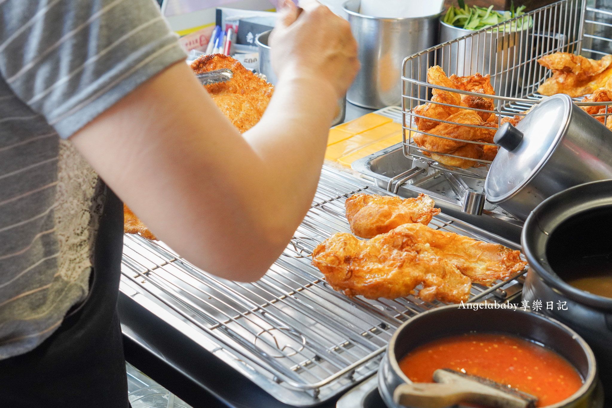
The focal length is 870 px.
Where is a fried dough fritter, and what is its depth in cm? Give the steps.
Position in the image: (413, 263)
Endpoints: (312, 263), (525, 265)
Span in pixels = sqrt((525 - 312)^2 + (265 - 263)^2) = 213 px
Physical span ≈ 22.9 cm
Distance from the camera = focal length * physical span / span in pixels = 870 * 22.9 / 213 = 93.5 cm
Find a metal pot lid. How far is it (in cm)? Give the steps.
Position in the image: (526, 146)
Endpoints: (487, 200), (565, 95)
Span in pixels = sqrt((565 - 487)^2 + (200 - 95)^2) = 131 px
Physical span ≈ 14.9 cm
Distance from the camera = focal length * physical span / span in pixels = 870 * 14.9 / 131 = 99.0 cm
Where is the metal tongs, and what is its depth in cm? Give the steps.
Position in the image: (215, 76)
Endpoints: (198, 79), (233, 73)
Span in pixels = sqrt((233 - 198)^2 + (79 - 73)^2) = 36 px
Physical span ≈ 4.8 cm
Distance from the camera = focal length * physical span / span in pixels = 870 * 4.8 / 36 = 116.0 cm
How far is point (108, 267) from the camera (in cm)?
81.6
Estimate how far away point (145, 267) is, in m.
0.998
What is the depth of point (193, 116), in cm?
62.1
